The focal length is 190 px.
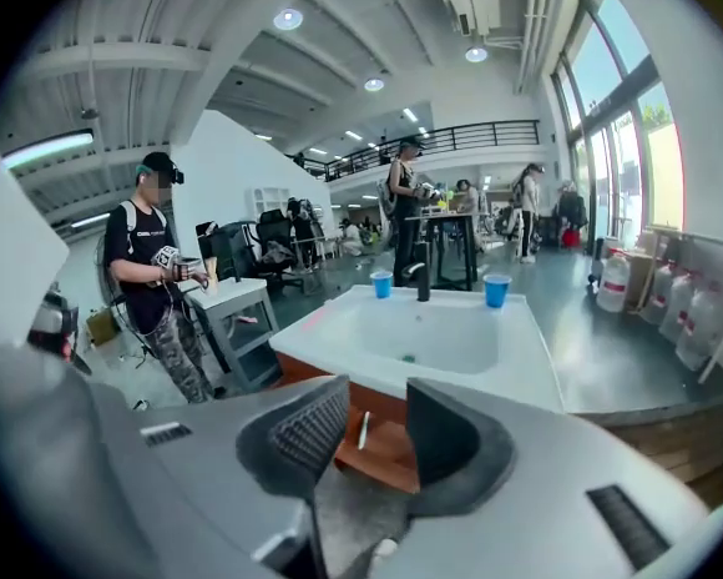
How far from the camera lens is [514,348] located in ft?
0.910

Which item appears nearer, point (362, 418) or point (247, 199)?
point (362, 418)

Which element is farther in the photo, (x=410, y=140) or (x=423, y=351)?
(x=410, y=140)

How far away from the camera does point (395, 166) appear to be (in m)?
1.583

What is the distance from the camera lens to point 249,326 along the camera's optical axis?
1.322 meters

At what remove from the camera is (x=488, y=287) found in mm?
429

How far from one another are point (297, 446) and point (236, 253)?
275.8 centimetres

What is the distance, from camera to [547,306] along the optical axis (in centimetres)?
115.2

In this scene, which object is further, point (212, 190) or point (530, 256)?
point (212, 190)

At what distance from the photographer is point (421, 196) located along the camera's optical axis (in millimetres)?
1579

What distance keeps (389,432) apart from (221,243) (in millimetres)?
2781

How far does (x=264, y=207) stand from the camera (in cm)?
355.7

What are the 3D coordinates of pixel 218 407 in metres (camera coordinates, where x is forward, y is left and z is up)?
(0.062, 0.060, -0.049)

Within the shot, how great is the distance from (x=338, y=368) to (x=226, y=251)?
2.620 meters

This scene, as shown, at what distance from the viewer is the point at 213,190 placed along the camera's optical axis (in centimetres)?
256.1

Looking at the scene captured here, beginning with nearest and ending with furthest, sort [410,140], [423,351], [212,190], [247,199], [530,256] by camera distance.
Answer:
[423,351]
[410,140]
[530,256]
[212,190]
[247,199]

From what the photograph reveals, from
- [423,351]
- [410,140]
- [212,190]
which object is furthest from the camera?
[212,190]

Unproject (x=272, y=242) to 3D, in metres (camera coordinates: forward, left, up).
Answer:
(2.383, 1.202, 0.621)

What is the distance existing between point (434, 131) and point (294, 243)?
5200 millimetres

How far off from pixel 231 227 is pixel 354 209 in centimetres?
388.1

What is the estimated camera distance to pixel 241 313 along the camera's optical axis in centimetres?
154.7

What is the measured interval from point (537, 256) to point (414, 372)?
3625 millimetres

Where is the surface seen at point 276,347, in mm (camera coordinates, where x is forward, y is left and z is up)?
(449, 217, -146)
